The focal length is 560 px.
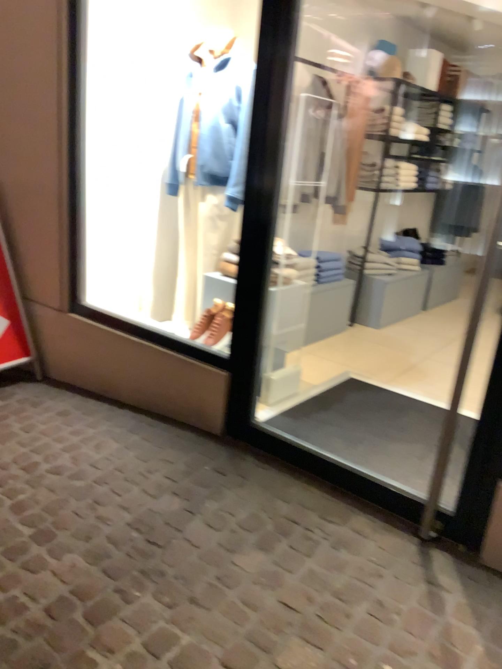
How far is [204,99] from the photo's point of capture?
2.83m

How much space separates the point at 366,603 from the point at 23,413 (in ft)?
6.44

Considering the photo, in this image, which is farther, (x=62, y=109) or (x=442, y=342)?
(x=442, y=342)

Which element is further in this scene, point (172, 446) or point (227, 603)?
point (172, 446)

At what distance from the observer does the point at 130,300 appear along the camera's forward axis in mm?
3367

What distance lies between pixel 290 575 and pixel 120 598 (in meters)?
0.54

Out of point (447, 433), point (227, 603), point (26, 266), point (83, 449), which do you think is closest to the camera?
point (227, 603)

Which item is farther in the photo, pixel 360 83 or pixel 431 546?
pixel 360 83

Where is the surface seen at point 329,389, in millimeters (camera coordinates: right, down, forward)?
(489, 383, 3443)

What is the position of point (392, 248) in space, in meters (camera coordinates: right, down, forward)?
(1.14, -0.64, 4.50)

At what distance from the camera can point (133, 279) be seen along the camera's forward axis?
3.34 m

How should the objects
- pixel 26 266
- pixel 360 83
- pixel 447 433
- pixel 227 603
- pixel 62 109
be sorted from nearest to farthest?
1. pixel 227 603
2. pixel 447 433
3. pixel 62 109
4. pixel 26 266
5. pixel 360 83

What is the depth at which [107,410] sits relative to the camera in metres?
2.92

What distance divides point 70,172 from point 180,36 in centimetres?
100

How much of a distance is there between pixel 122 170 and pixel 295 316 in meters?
1.25

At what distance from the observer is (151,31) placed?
117 inches

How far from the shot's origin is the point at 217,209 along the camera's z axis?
3029 mm

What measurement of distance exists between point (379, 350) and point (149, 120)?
2191mm

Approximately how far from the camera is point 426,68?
4.12 metres

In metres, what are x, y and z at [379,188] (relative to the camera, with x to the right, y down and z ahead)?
(0.95, -1.02, 4.09)

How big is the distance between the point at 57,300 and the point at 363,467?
1.94 m

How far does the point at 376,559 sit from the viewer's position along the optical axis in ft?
6.26

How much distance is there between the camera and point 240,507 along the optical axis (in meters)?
2.13
